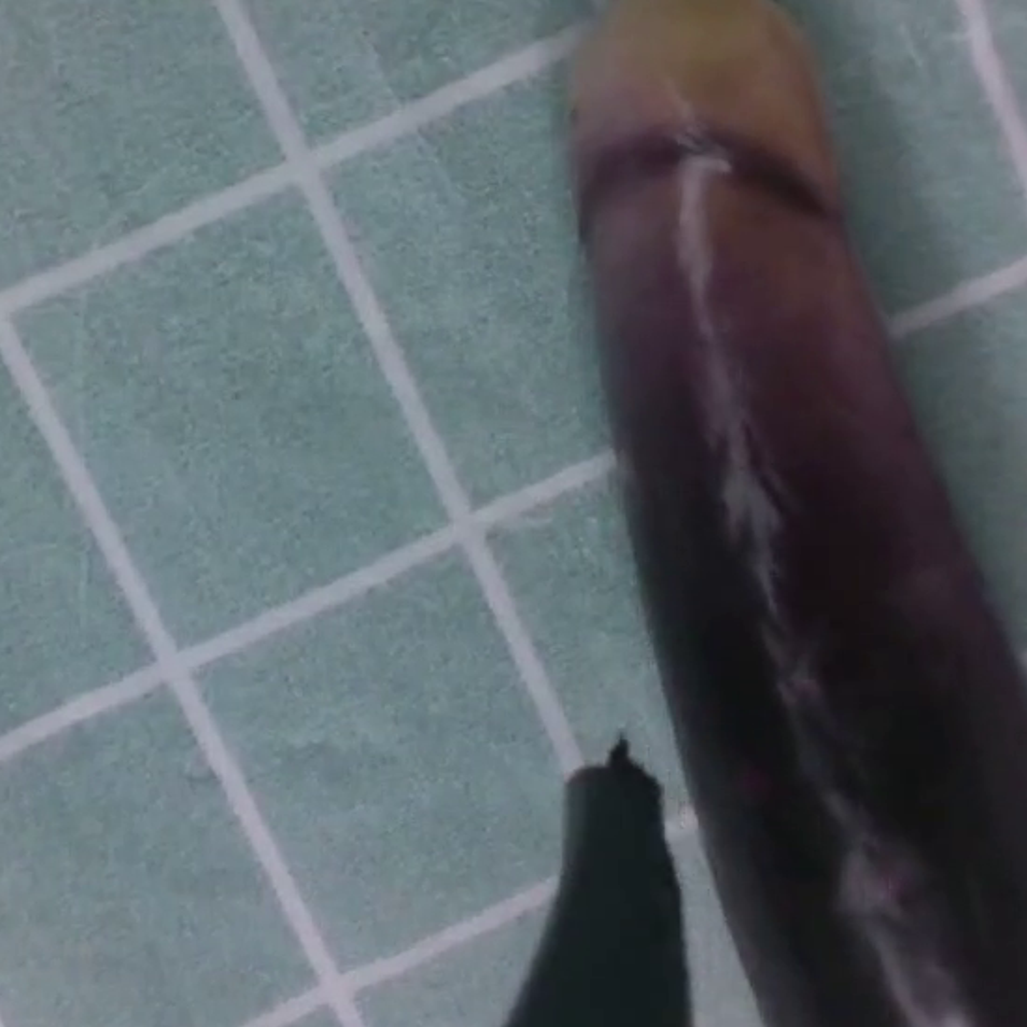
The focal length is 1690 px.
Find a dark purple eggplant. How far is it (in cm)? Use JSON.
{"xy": [798, 585], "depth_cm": 16.8}
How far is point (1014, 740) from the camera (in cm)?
17.2
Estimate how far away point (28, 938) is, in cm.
20.8
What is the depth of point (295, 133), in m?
0.193
